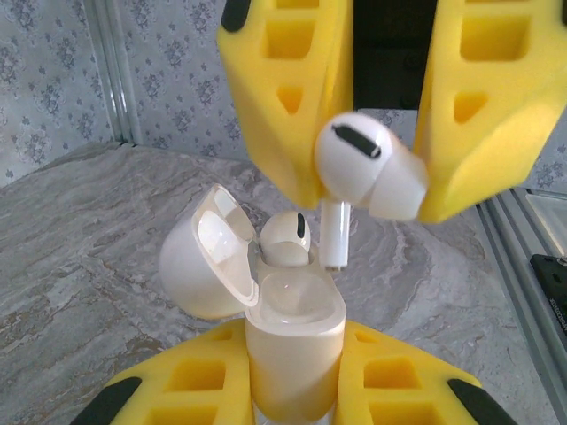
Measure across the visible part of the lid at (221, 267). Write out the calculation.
Physical size ≈ 2.2 cm
Edge pixels: (178, 223), (256, 302)
Apparent size = √((256 - 178)² + (302 - 223)²) = 111 px
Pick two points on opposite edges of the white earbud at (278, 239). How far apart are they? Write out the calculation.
Physical size ≈ 1.4 cm
Edge pixels: (260, 239), (310, 239)
Apparent size = 310 - 260 = 50 px
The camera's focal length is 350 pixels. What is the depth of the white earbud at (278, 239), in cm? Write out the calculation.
Depth = focal length × physical size / apparent size = 350 × 1.4 / 50 = 9.8 cm
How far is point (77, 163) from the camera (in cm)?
60.4
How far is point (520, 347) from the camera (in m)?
0.335
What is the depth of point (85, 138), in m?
0.668
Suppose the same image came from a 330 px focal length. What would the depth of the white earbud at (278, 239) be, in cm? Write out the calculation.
Depth = focal length × physical size / apparent size = 330 × 1.4 / 50 = 9.2 cm
